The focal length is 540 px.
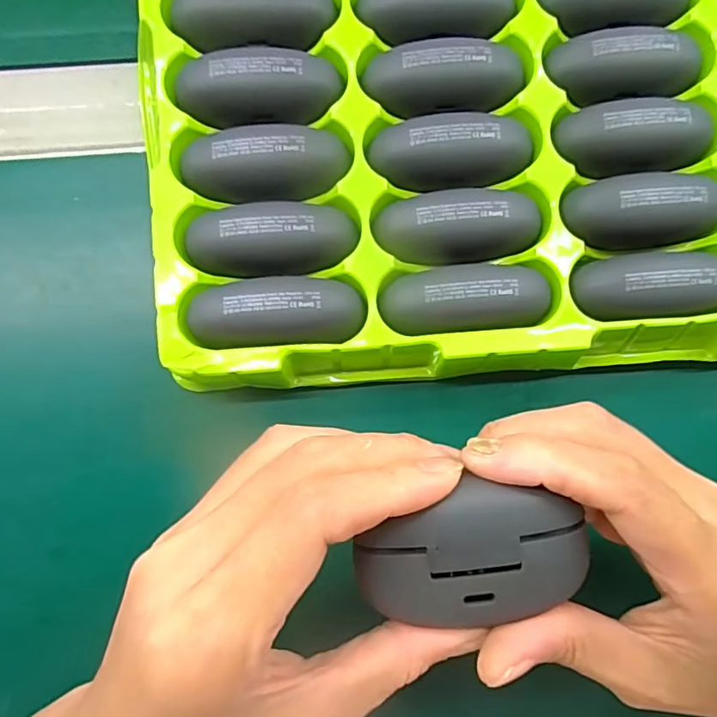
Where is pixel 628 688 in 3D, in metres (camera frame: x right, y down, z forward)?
(0.081, 0.099, 0.157)

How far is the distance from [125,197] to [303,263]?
0.087 m

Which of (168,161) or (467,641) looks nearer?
(467,641)

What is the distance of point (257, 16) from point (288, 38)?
14 millimetres

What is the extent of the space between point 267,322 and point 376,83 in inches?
4.22

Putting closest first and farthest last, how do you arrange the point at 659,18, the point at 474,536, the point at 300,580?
the point at 300,580 → the point at 474,536 → the point at 659,18

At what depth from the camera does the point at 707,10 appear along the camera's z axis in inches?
8.56

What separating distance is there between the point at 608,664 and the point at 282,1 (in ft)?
0.856

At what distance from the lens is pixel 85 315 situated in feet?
0.770

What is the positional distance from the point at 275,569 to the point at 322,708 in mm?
53

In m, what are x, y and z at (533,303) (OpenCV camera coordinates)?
(0.067, -0.021, 0.204)

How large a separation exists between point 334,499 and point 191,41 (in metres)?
0.194

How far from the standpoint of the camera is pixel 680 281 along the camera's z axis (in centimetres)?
19.8

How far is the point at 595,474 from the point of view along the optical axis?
13.9 centimetres

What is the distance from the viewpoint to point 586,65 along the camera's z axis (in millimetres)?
213

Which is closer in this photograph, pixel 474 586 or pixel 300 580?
pixel 300 580

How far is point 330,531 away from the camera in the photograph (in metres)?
0.130

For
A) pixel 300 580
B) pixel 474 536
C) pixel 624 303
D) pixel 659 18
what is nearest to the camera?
pixel 300 580

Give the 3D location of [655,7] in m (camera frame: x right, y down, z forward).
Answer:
(0.124, -0.147, 0.222)

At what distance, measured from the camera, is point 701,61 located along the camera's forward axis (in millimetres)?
220

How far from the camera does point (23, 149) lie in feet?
0.777

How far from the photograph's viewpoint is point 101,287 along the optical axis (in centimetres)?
23.5
